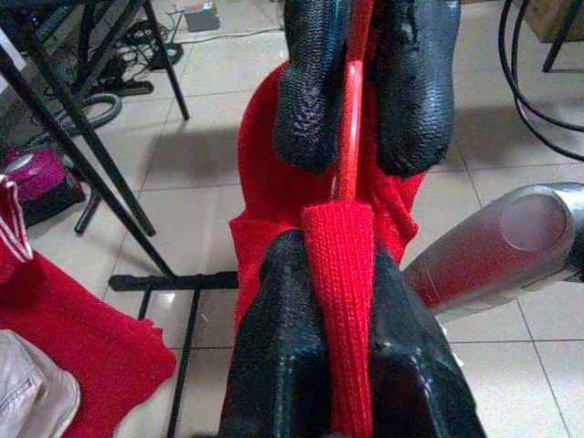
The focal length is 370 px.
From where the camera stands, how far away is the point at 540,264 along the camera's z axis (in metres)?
0.315

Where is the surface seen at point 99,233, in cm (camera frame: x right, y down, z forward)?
(-61.8, 4.3, 116.4)

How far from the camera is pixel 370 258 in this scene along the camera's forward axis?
0.063 m

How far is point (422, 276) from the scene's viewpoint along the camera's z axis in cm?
45.4

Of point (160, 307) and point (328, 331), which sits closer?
point (328, 331)

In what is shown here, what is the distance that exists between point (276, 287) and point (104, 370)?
728mm

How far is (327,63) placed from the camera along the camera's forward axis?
0.083 meters

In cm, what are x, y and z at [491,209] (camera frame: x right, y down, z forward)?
(19.1, -1.0, 36.0)

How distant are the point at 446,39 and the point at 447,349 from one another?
0.068 m

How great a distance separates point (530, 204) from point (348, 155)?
30.8 cm

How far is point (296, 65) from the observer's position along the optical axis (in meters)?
0.085

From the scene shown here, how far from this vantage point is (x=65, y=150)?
65.6 centimetres

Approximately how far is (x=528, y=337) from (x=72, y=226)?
1322 millimetres

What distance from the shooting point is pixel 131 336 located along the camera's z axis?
66.7 centimetres

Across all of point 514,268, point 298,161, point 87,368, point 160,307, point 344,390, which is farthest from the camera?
point 160,307

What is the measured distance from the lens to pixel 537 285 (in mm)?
337

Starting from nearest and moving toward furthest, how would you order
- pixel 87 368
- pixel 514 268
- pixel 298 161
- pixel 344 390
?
pixel 344 390
pixel 298 161
pixel 514 268
pixel 87 368

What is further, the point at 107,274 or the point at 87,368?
the point at 107,274

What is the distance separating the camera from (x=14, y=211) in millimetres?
388

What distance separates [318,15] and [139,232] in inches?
32.30

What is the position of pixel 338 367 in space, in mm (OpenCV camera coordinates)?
(7, 23, 57)

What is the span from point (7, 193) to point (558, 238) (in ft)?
1.707

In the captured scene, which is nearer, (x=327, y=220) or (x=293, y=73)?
(x=327, y=220)
